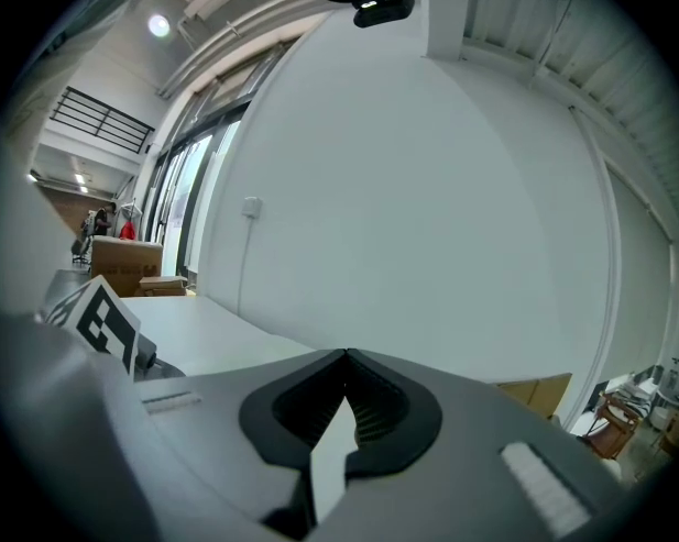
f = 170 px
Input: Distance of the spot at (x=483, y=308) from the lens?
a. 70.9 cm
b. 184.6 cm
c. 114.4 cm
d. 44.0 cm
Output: d.
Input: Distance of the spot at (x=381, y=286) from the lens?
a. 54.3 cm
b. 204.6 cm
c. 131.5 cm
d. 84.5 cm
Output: a.
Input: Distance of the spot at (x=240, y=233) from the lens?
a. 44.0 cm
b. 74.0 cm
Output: b.
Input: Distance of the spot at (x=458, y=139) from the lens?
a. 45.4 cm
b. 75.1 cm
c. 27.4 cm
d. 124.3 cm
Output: a.
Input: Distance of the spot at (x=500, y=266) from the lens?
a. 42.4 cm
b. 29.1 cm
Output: a.
